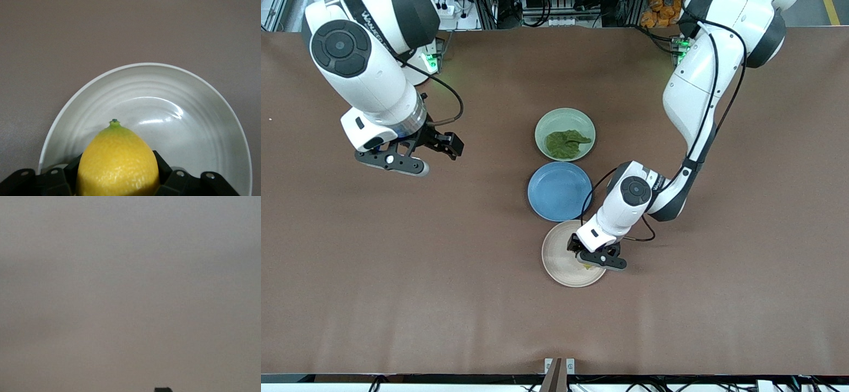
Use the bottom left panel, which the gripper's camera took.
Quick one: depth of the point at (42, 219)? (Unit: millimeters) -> 466 mm
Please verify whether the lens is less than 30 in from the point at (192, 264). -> yes
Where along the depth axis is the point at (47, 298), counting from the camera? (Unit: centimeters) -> 49.8 cm
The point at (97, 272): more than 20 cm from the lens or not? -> yes
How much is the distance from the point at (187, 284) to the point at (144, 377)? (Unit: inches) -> 6.7 in
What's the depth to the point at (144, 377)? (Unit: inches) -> 22.3 in
